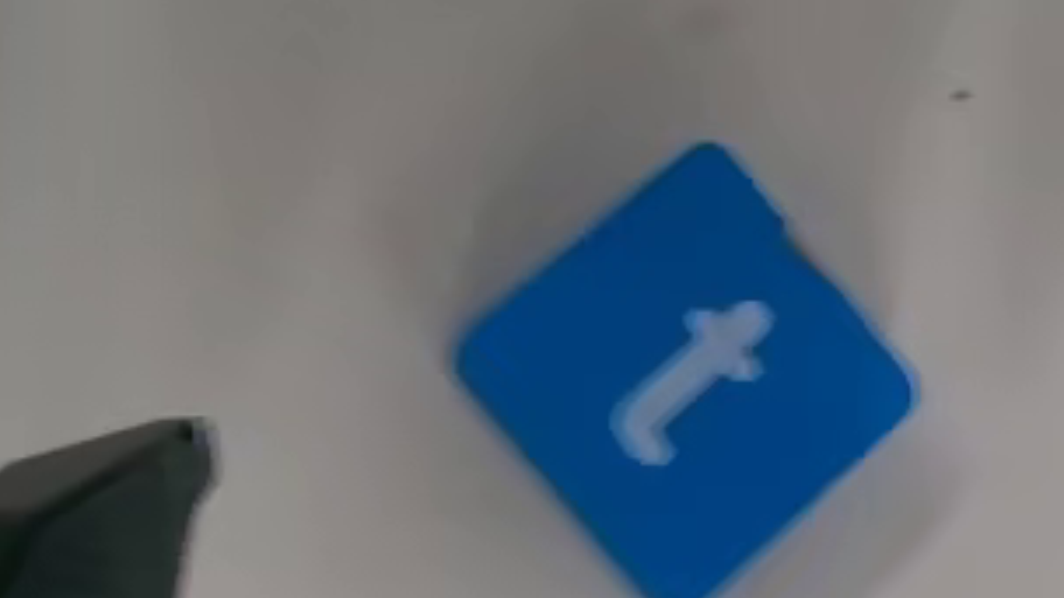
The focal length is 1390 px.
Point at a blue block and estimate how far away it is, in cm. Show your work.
Pixel: (691, 382)
Endpoints: (575, 243), (799, 512)
Apparent size = √((799 - 575)² + (512 - 243)²) = 350 px
Actual size ≈ 3.3 cm
Distance from the camera = focal length · actual size / apparent size = 1390 · 3.3 / 350 = 13.1 cm
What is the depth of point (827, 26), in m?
0.150
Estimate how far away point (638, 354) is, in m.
0.130
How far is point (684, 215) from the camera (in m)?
0.132
